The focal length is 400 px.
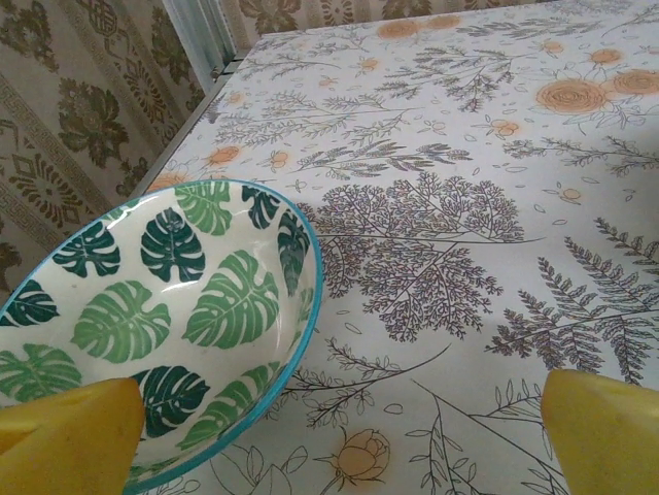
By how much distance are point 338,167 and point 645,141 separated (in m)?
0.17

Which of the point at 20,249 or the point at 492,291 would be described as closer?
the point at 492,291

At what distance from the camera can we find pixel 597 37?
0.29m

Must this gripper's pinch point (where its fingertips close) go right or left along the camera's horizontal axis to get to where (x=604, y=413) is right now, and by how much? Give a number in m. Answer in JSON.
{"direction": "right", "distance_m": 0.048}

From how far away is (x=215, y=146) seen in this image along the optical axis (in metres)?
0.30

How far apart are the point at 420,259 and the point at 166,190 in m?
0.12

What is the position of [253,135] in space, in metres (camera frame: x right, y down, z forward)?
(-0.059, -0.083, 0.297)

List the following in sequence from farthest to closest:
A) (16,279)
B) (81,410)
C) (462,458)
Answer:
(16,279) → (462,458) → (81,410)

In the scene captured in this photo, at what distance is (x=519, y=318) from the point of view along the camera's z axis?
0.17m

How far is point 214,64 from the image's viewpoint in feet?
1.48

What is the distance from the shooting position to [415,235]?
0.20 m

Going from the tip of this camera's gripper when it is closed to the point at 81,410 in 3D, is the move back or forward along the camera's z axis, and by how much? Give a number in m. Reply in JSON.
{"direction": "back", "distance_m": 0.019}

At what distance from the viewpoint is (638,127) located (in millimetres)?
224

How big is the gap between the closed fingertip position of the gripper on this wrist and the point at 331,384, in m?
0.07

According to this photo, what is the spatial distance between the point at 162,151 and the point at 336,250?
0.28 meters

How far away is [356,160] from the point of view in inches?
9.97

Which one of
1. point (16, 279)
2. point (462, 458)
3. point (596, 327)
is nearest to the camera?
point (462, 458)

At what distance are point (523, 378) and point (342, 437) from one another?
71 millimetres

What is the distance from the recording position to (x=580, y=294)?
6.54 inches

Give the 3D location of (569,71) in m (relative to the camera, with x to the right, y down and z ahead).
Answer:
(0.163, -0.121, 0.273)

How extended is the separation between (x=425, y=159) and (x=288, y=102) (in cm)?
13.5

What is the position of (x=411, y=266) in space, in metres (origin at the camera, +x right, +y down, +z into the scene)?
(0.037, 0.009, 0.192)

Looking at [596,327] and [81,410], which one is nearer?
[81,410]

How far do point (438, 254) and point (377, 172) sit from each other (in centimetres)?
7.2

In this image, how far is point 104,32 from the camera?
334 mm

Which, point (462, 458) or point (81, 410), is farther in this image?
point (462, 458)

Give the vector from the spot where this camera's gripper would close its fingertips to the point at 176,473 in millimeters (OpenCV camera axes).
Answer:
(-40, 20, 3)
